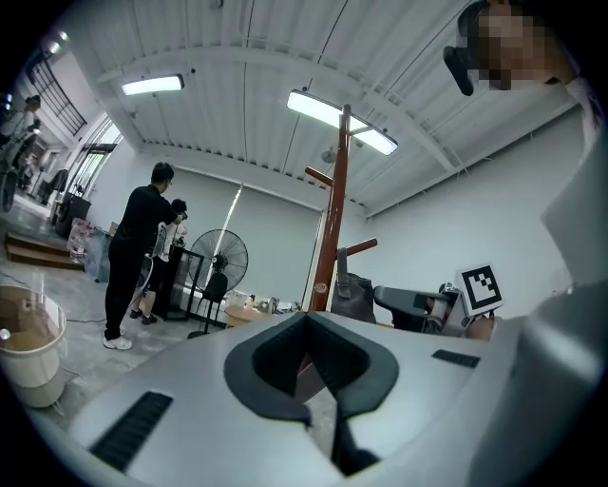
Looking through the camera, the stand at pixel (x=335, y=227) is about 0.29 m away.
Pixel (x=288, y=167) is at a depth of 2.43 m.
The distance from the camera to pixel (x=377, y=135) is 1.13 m.
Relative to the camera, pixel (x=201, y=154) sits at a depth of 2.23 m.
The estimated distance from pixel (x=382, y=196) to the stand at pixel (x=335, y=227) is 2.81 m.
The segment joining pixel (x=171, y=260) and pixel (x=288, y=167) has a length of 2.35 m.
